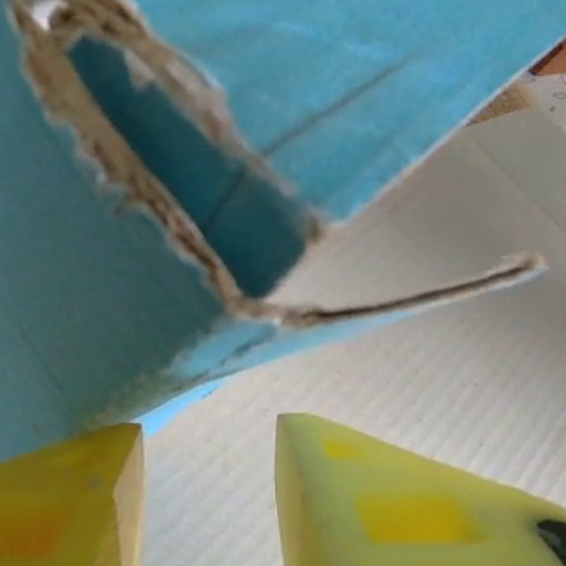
Q: How distant is the box at pixel (385, 6) from the gripper fingertips in cm?
A: Roughly 6.4 cm.
